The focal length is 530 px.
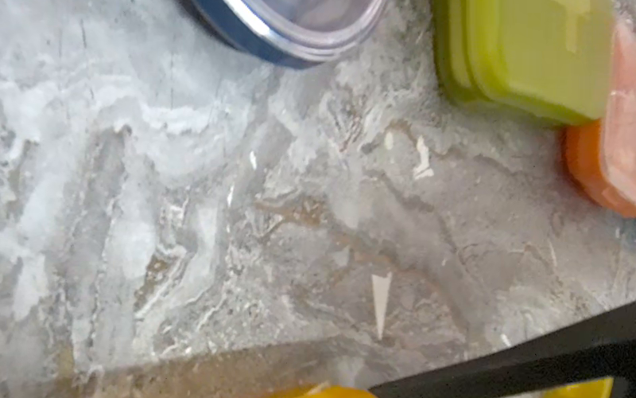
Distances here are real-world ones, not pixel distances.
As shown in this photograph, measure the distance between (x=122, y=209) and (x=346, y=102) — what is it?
0.080 meters

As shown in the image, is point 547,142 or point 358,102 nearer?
point 358,102

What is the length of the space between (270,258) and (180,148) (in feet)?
0.114

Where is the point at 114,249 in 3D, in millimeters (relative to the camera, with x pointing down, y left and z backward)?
(9, 41, -102)

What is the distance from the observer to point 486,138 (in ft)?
0.743

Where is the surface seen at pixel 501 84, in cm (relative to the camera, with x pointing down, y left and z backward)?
(-3.1, -5.3, -19.9)

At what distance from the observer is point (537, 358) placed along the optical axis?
0.473ft

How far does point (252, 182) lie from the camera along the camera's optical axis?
5.25 inches

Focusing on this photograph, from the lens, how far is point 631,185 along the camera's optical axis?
0.280 metres

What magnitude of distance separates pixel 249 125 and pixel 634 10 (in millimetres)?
293

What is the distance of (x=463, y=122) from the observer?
215 millimetres

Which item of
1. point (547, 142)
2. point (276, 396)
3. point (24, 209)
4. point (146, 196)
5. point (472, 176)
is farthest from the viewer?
point (547, 142)

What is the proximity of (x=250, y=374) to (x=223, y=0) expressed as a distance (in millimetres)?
77

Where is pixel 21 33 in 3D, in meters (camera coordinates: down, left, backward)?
(-0.029, 0.054, -0.094)

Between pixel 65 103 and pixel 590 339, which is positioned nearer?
pixel 65 103

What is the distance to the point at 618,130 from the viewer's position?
269 mm

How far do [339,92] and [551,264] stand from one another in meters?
0.143

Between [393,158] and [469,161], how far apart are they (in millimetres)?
46

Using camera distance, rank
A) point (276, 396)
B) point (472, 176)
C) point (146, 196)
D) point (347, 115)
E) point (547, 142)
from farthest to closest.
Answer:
point (547, 142)
point (472, 176)
point (347, 115)
point (276, 396)
point (146, 196)

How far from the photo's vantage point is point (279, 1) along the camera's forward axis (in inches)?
4.93

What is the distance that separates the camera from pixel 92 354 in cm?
9.4

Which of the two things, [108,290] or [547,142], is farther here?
[547,142]

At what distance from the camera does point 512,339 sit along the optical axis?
0.229 m
